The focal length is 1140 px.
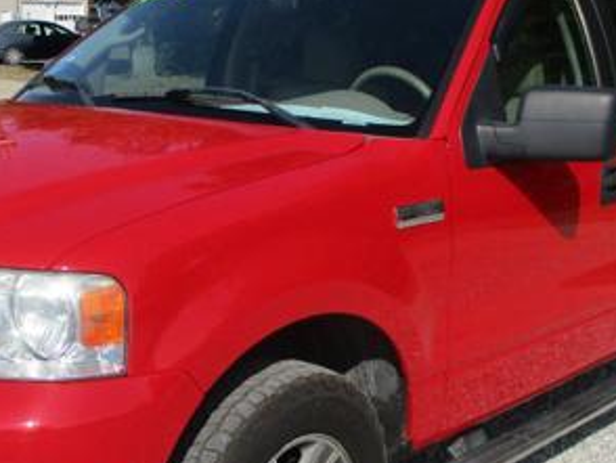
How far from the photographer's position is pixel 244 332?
8.90 ft

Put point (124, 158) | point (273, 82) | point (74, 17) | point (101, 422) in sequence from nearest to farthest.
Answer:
point (101, 422) → point (124, 158) → point (273, 82) → point (74, 17)

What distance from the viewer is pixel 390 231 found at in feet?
10.3

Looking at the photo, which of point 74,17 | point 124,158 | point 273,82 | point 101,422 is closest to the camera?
point 101,422

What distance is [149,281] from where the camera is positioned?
251cm

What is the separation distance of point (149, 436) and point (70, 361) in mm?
249

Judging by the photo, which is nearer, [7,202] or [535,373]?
[7,202]

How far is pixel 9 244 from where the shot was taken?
249 cm

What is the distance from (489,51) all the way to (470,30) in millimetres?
88

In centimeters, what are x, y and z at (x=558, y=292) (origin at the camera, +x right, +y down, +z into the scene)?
(85, 21, 391)

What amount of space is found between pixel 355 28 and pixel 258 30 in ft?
1.23

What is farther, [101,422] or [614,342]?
[614,342]

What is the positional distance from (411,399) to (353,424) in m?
0.39

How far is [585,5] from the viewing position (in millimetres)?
4288

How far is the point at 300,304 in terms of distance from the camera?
9.41 feet

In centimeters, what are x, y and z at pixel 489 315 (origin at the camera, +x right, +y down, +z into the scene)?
(56, 26, 358)

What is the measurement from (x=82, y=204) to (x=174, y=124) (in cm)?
86

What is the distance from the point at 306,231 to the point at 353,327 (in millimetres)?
398

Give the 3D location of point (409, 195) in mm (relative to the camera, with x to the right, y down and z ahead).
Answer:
(282, -97, 3219)

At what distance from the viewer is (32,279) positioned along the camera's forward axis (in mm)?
2450

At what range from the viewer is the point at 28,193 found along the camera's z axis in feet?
8.84

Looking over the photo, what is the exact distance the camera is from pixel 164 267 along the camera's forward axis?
254cm

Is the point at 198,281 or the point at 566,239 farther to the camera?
the point at 566,239
